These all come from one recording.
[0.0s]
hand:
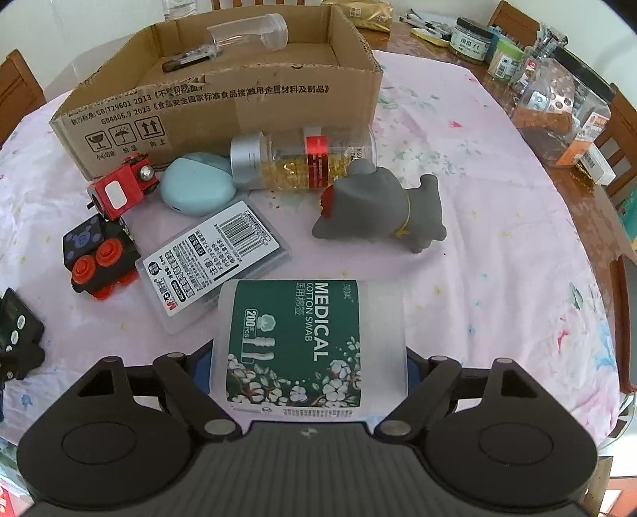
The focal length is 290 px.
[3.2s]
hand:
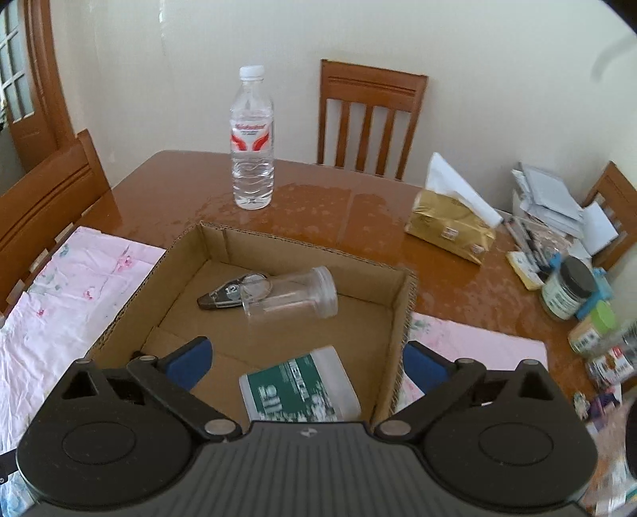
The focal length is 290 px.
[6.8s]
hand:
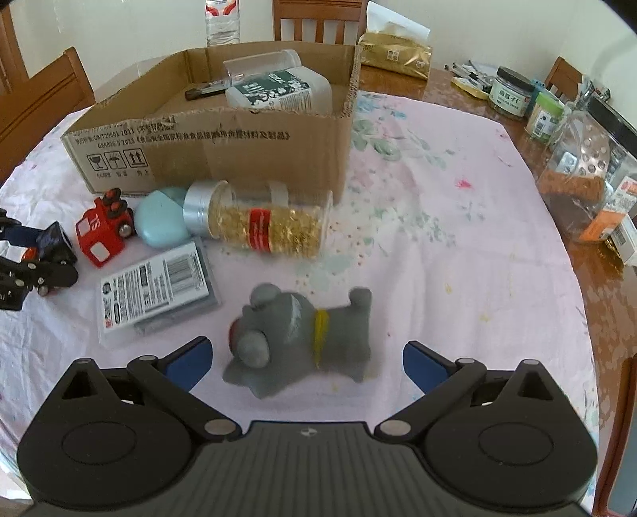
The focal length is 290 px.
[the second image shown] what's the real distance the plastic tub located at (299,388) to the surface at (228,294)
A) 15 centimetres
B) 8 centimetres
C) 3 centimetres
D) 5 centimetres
A) 15 centimetres
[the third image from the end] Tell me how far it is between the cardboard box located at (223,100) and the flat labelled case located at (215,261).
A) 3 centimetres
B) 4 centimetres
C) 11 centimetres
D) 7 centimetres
C) 11 centimetres
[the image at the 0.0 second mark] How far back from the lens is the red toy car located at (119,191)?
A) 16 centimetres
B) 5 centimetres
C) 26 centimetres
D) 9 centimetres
A) 16 centimetres
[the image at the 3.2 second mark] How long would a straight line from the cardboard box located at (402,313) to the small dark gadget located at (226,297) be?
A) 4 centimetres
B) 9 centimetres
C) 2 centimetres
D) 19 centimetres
D) 19 centimetres
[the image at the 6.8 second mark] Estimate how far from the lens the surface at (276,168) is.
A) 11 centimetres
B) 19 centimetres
B) 19 centimetres
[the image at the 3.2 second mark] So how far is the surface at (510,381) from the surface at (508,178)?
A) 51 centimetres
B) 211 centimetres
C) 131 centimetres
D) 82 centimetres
C) 131 centimetres
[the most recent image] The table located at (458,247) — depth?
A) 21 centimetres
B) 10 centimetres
A) 21 centimetres
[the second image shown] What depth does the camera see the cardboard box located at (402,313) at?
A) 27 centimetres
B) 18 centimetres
A) 27 centimetres
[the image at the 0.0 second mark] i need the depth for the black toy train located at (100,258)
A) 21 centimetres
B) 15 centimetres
B) 15 centimetres
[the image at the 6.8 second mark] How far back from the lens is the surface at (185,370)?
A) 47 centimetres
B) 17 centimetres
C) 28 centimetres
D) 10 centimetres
D) 10 centimetres
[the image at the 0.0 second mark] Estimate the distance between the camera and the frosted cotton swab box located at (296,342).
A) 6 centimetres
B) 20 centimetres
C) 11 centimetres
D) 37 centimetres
C) 11 centimetres
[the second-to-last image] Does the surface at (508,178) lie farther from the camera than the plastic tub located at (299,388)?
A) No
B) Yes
B) Yes
